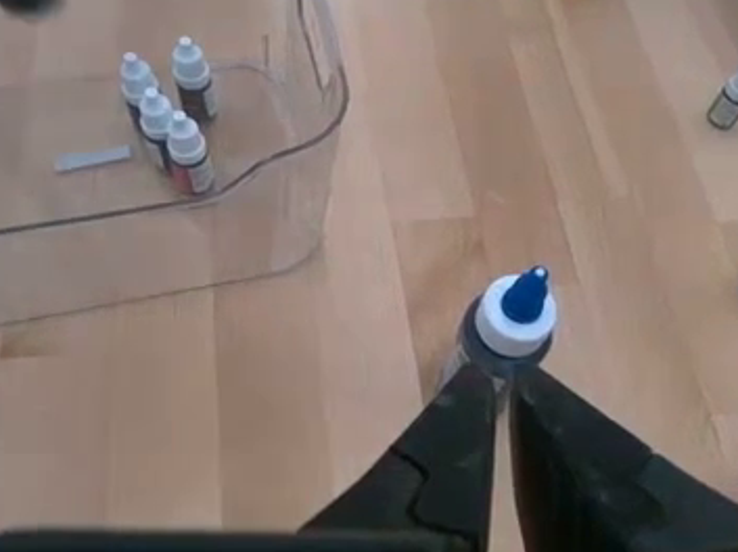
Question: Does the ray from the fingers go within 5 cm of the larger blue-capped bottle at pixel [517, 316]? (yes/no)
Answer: yes

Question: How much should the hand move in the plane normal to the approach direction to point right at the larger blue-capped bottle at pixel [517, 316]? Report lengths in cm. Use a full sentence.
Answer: The gripper should go 1.7 cm to the right and 3.4 cm down.

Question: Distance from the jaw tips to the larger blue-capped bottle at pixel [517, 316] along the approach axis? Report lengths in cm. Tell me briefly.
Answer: I'd say 12.3 cm.

